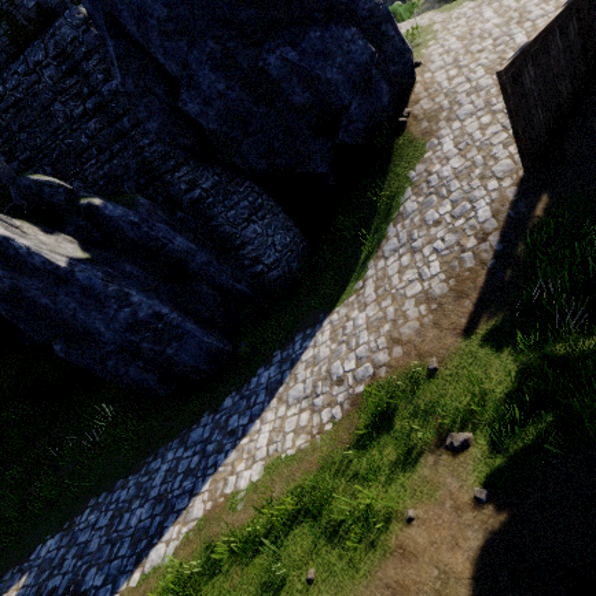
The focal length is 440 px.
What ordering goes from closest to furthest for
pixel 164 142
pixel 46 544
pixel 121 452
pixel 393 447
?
pixel 393 447 → pixel 46 544 → pixel 121 452 → pixel 164 142

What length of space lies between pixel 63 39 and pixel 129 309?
22.7 feet

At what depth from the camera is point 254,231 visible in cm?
1285

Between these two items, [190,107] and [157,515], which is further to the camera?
[190,107]

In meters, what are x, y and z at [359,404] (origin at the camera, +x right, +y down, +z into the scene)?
(1.12, 1.94, 7.70)

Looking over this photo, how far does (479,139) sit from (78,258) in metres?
9.62

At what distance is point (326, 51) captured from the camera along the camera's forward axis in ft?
34.8

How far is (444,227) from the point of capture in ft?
30.0

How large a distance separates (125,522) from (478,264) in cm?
882

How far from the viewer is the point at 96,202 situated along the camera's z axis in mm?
11389

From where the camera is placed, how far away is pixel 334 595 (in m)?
5.38

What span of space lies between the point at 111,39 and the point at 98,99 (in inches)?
101

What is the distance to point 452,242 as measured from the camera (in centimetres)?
874

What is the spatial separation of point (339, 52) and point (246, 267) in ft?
19.5

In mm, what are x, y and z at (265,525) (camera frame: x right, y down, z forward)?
(-514, 3743, 6939)

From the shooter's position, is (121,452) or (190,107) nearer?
(190,107)

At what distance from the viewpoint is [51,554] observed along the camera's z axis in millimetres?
9712

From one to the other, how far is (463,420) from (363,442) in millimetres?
1724

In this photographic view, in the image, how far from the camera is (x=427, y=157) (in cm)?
1090

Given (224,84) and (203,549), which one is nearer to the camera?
(203,549)

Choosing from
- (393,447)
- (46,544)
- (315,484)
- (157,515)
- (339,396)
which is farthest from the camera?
(46,544)

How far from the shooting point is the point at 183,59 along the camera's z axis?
10.1 metres

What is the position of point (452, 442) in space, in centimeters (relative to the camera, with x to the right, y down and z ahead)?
(226, 212, 603)
